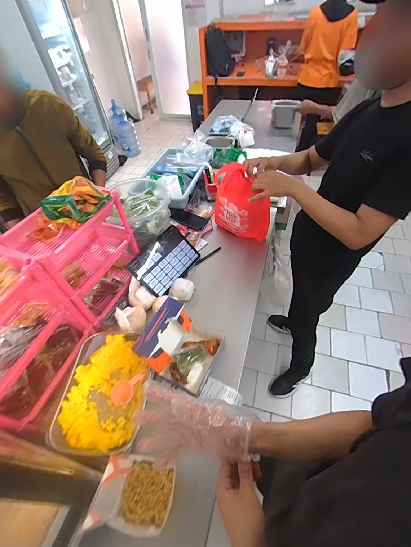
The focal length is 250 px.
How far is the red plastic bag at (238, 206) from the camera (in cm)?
93.1
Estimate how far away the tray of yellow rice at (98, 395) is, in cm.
66.7
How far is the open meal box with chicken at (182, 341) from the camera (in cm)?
67.5
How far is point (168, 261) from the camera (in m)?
0.898
